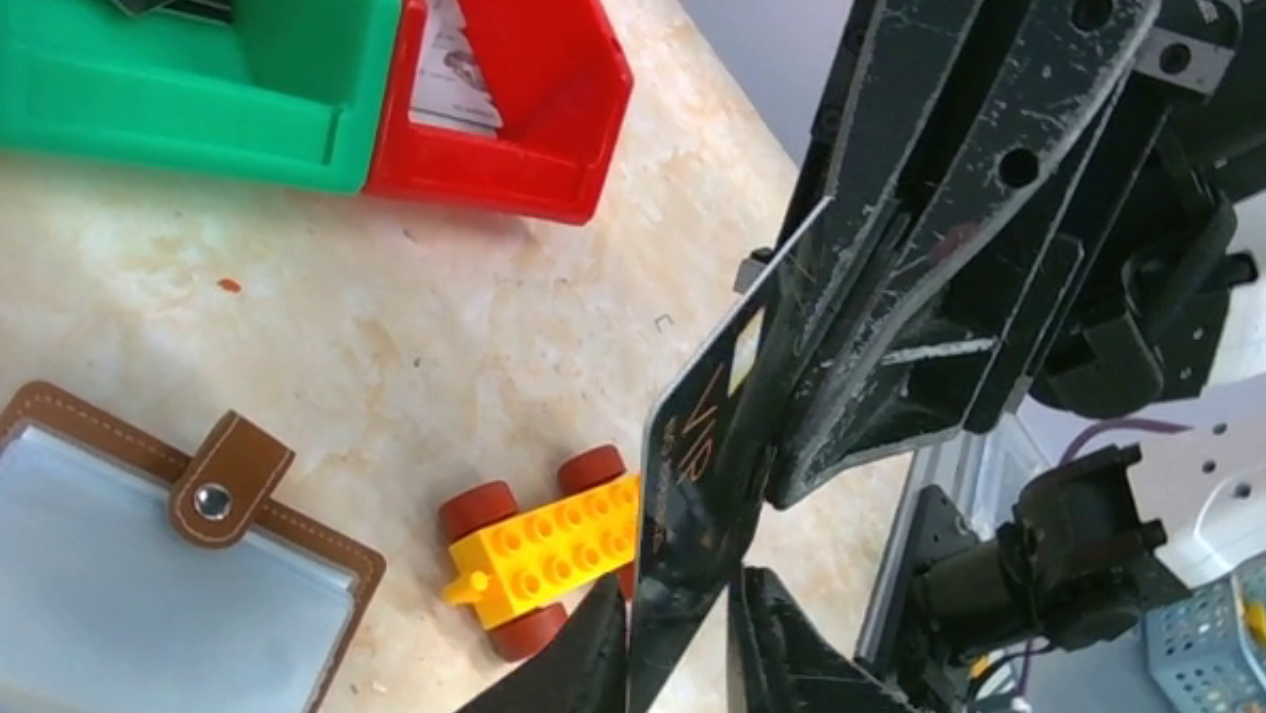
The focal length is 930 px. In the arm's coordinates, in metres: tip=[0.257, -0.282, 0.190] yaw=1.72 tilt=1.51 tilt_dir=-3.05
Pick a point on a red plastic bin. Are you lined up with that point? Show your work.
Red plastic bin: pixel (526, 171)
Going straight down, the gripper lands at: (658, 605)
Offset right in the image ≈ 0.025 m (measured parallel to the ground, though from here the point appears left of the landing spot)
Offset up in the image ≈ 0.256 m
Image right, in the arm's axes = (cos(yaw), sin(yaw)) = (cos(1.72), sin(1.72)) = (-0.149, 0.989)
Image up, in the arm's axes = (-sin(yaw), cos(yaw)) = (-0.989, -0.149)
Move = offset right * image right + offset up * image up = 0.025 * (-0.149, 0.989) + 0.256 * (-0.989, -0.149) = (-0.257, -0.013) m
New position = tip + move = (0.257, -0.282) + (-0.257, -0.013) = (0.000, -0.295) m
Distance to move = sqrt((-0.257)^2 + (-0.013)^2) = 0.257 m
Lined up (within 0.02 m)? 0.257 >= 0.02, so no
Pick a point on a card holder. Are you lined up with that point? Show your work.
Card holder: pixel (124, 603)
Going straight down, the gripper lands at: (658, 605)
Offset right in the image ≈ -0.053 m
Offset up in the image ≈ 0.034 m
Image right, in the arm's axes = (cos(yaw), sin(yaw)) = (cos(1.72), sin(1.72)) = (-0.149, 0.989)
Image up, in the arm's axes = (-sin(yaw), cos(yaw)) = (-0.989, -0.149)
Move = offset right * image right + offset up * image up = -0.053 * (-0.149, 0.989) + 0.034 * (-0.989, -0.149) = (-0.026, -0.057) m
New position = tip + move = (0.257, -0.282) + (-0.026, -0.057) = (0.231, -0.339) m
Distance to move = sqrt((-0.026)^2 + (-0.057)^2) = 0.063 m
Lined up (within 0.02 m)? 0.063 >= 0.02, so no
